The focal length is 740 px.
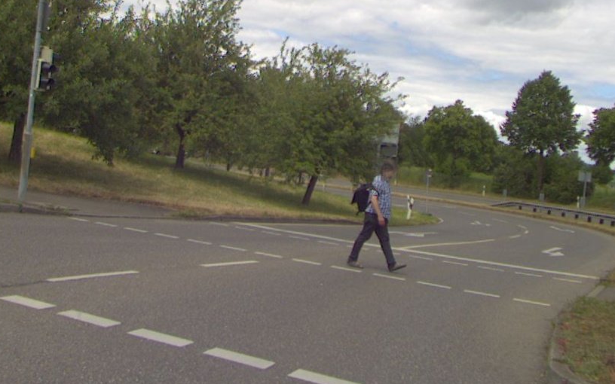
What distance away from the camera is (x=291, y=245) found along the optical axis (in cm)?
1505

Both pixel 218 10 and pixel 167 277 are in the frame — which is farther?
pixel 218 10

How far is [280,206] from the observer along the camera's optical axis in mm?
26978

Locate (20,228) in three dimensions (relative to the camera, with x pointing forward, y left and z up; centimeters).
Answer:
(1166, 465, -58)

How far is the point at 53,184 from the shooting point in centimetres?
1939

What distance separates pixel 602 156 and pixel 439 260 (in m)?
53.7

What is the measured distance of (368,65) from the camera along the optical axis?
30.6 metres

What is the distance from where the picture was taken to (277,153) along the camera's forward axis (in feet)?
87.7

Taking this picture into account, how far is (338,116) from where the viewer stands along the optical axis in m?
28.4

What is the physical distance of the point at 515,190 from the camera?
74956 mm

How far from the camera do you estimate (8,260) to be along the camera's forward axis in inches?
333

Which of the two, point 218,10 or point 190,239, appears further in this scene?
point 218,10

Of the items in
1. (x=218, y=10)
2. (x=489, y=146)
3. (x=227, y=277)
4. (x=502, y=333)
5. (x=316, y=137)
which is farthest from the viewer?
(x=489, y=146)

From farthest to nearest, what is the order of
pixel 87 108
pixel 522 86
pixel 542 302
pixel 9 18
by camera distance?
pixel 522 86 > pixel 87 108 > pixel 9 18 > pixel 542 302

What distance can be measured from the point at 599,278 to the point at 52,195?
12.5m

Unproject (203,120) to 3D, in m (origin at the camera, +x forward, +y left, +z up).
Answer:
(28.27, 4.02, 2.67)

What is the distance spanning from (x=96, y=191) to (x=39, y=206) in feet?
15.5

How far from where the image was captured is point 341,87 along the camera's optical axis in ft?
92.0

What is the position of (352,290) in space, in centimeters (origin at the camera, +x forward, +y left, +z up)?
(999, -57, -124)

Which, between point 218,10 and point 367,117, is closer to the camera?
point 367,117

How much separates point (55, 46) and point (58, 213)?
186 inches

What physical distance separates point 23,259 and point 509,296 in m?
7.04

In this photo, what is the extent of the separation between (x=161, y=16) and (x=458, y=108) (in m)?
52.1
